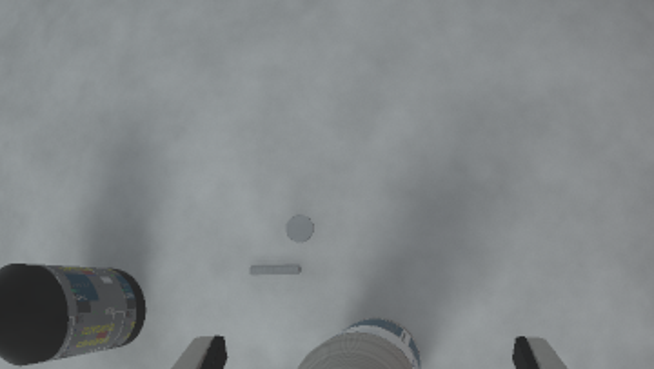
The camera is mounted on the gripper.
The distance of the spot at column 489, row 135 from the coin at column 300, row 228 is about 15.4 cm.
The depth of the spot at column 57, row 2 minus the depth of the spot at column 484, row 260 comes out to 11.5 cm.
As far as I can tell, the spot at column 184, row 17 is 44.2 cm from the camera.
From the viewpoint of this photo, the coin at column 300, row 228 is 38.8 cm away.
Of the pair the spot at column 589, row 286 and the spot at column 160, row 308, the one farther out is the spot at column 160, row 308.
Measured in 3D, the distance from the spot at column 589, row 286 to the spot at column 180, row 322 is 30.8 cm.
